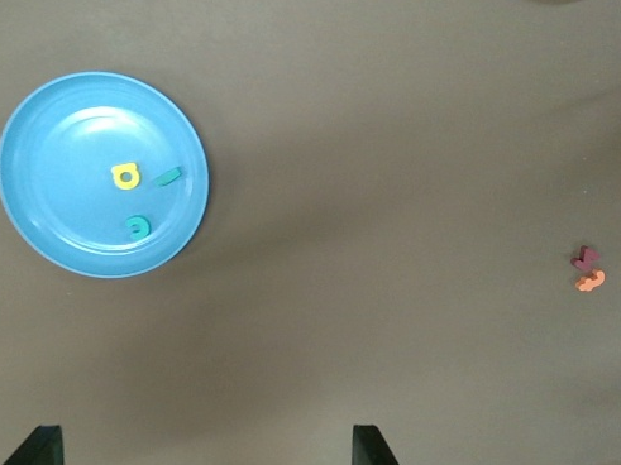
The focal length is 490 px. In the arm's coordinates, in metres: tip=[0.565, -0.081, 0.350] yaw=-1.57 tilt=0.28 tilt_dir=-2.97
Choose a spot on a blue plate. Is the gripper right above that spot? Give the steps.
Blue plate: pixel (103, 169)
Going straight down, the gripper lands at: (212, 188)
Error right in the picture: about -0.106 m
Error up in the picture: about 0.024 m
Picture right, in the arm's axes = (cos(yaw), sin(yaw)) = (cos(-1.57), sin(-1.57)) = (0.001, -1.000)
Picture up, in the arm's axes = (-sin(yaw), cos(yaw)) = (1.000, 0.001)
Move = error right * picture right + error up * picture up = -0.106 * (0.001, -1.000) + 0.024 * (1.000, 0.001) = (0.024, 0.106) m
Target = tip + move = (0.565, -0.081) + (0.024, 0.106) = (0.589, 0.025) m
Length of the move = sqrt(0.024^2 + 0.106^2) = 0.109 m
Lined up (within 0.02 m)? 0.109 >= 0.02, so no
